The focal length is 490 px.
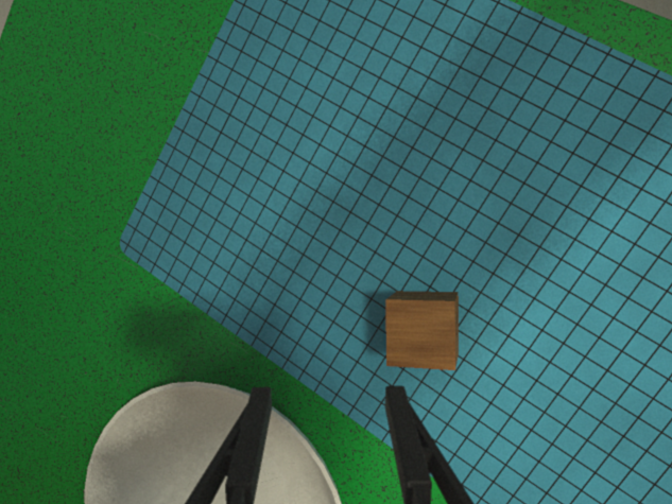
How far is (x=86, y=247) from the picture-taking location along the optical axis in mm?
386

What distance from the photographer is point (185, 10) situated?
0.350 meters

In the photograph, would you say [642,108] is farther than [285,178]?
No

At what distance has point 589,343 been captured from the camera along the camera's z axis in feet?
0.941

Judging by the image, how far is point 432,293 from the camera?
0.302m

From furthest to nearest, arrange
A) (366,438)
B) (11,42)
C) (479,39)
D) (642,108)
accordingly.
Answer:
1. (11,42)
2. (366,438)
3. (479,39)
4. (642,108)

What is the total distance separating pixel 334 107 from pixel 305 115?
2.1 cm

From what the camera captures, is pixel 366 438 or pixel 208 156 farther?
pixel 208 156

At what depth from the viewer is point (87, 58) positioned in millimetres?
376

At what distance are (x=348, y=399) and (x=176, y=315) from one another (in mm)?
141

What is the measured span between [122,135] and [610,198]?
1.097ft

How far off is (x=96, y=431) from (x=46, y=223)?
171 millimetres

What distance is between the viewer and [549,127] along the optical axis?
287 millimetres

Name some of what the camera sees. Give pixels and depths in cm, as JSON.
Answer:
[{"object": "cube", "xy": [423, 329], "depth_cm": 27.5}]

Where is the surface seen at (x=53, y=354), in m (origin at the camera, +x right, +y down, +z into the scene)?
(-0.230, 0.084, 0.401)

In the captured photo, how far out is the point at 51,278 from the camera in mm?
397

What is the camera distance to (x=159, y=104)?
0.360 meters

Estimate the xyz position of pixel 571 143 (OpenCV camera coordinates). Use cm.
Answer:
(13.5, -6.2, 28.4)
